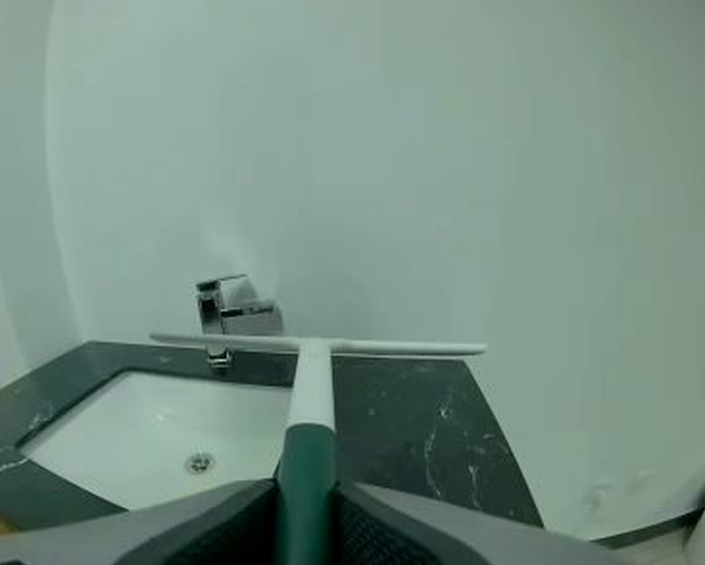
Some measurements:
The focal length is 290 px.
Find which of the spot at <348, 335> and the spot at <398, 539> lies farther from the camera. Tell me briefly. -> Farther: the spot at <348, 335>
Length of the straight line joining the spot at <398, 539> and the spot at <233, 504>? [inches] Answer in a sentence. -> The distance is about 2.0 inches.
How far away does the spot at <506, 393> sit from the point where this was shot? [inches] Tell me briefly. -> Estimated at 22.1 inches.
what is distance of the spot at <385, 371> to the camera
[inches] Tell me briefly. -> Roughly 20.3 inches.
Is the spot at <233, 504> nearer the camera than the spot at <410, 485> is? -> yes
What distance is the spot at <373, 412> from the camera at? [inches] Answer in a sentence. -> The spot at <373, 412> sits about 15.6 inches away.
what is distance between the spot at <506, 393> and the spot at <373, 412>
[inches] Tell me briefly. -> Looks like 13.5 inches.
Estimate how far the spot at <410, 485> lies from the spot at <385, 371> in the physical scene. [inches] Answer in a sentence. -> I get 10.1 inches.
